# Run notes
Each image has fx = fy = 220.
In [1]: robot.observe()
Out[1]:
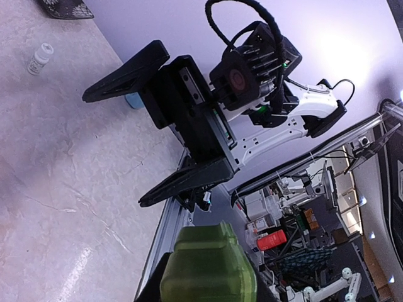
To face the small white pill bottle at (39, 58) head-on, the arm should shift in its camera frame up.
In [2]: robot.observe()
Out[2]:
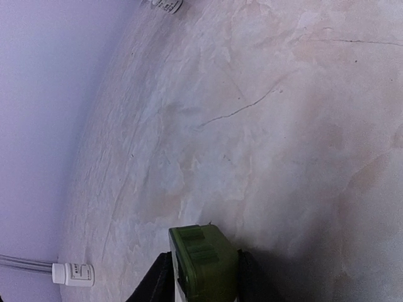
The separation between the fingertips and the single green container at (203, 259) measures 0.02 m.
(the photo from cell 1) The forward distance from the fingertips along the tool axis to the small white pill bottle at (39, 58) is 0.24 m.
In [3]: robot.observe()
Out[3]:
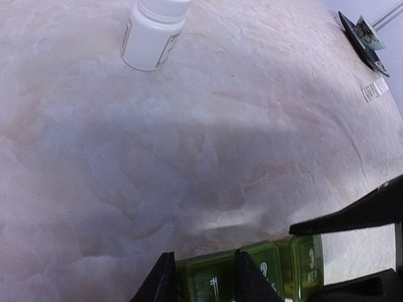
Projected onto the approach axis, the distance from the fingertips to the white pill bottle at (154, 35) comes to 0.07 m.
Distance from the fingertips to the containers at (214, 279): 0.01 m.
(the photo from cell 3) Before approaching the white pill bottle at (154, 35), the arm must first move 0.03 m left and 0.10 m up.
